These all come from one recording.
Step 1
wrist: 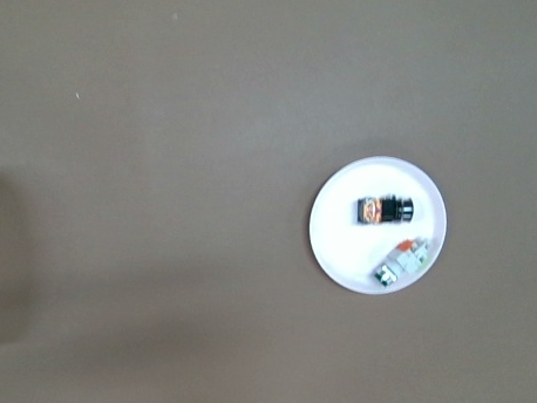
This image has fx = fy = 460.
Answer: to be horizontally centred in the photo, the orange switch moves left.
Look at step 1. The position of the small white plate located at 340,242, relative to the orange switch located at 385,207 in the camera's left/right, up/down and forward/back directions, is 5.1 cm to the left, 4.4 cm down and 3.1 cm forward.
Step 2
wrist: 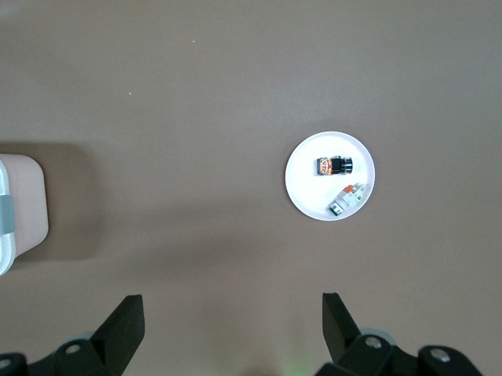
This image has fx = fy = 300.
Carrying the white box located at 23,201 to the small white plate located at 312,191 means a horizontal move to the right in the frame.
